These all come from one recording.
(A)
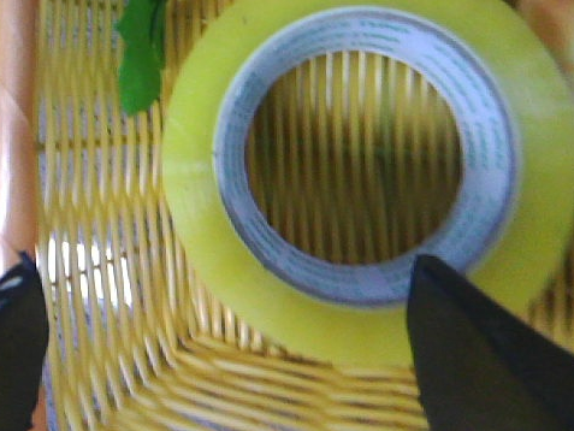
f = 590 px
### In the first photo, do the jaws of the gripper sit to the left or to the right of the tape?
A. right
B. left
B

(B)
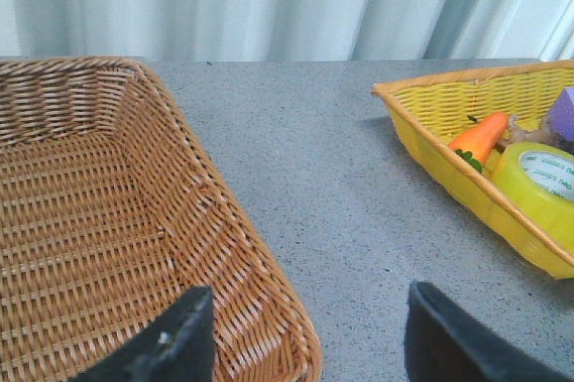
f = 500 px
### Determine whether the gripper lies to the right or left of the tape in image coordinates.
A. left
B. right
A

